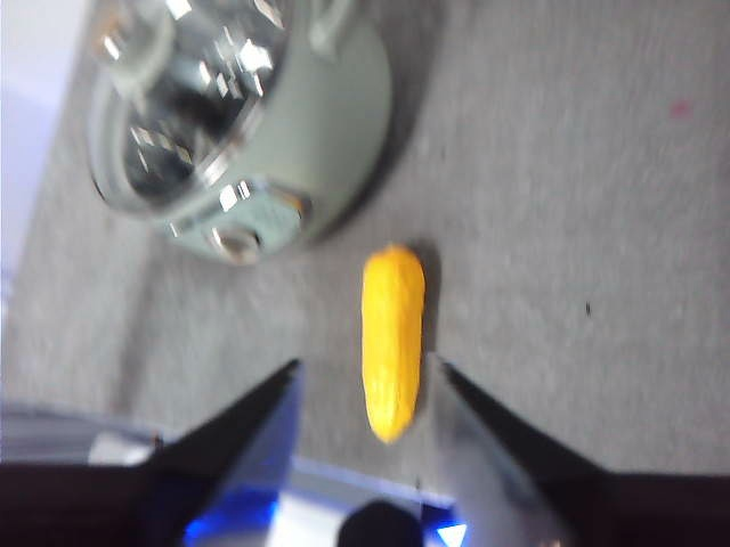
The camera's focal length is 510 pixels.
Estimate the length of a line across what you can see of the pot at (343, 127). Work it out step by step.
True size ≈ 25.2 cm
Opposite edges: (87, 132), (387, 132)
Size in the image = 387 - 87 = 300 px
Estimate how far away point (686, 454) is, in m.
0.27
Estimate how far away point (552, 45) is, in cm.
36.5
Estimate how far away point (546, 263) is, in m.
0.33
